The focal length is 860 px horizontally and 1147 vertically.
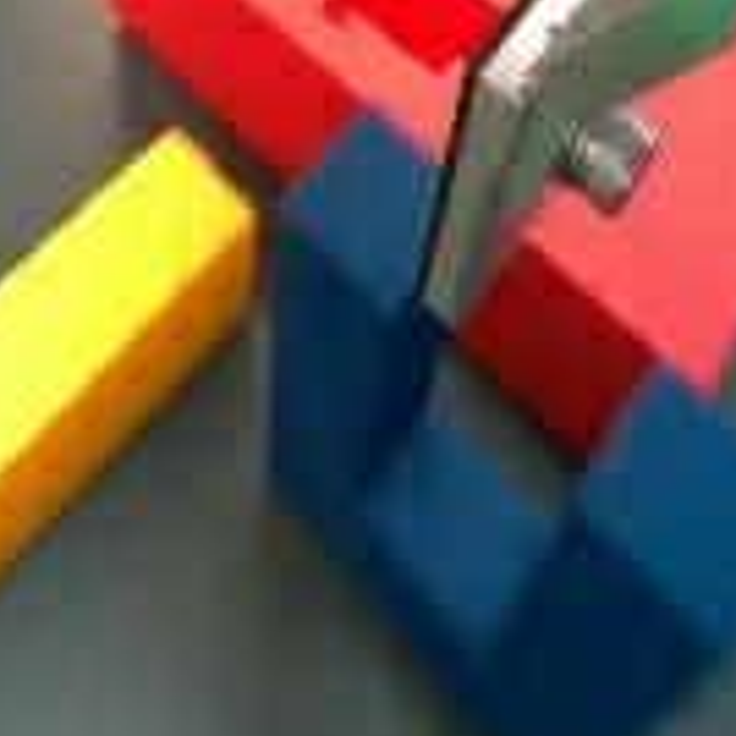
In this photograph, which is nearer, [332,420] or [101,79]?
[332,420]

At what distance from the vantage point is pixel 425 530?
0.731 ft

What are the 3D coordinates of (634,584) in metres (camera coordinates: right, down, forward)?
(0.044, 0.027, 0.157)

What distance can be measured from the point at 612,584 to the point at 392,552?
2.75 inches

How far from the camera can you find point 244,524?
0.253 meters

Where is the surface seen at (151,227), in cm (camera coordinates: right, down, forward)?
(-6.4, -3.1, 24.5)

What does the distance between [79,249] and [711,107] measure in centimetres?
18.6

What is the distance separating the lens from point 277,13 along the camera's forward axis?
26.1 cm

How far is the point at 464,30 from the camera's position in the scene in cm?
29.9

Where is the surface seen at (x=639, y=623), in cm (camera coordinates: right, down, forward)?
(4.6, 3.3, 16.2)

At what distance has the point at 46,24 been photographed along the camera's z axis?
1.059ft

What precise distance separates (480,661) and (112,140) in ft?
0.614

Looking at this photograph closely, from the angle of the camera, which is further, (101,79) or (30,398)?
(101,79)

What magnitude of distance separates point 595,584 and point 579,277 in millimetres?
84

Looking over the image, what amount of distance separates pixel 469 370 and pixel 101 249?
0.119m

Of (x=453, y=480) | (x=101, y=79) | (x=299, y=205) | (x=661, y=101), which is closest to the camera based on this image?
(x=299, y=205)

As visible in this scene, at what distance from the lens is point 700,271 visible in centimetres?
23.8

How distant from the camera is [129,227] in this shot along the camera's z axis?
24.4 cm

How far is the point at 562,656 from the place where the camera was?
0.613 ft

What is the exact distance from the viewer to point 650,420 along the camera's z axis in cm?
16.5

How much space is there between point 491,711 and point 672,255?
0.100 m

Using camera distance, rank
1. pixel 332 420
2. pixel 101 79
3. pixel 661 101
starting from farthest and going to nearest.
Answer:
pixel 101 79 > pixel 661 101 > pixel 332 420

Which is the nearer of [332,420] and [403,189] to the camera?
[403,189]
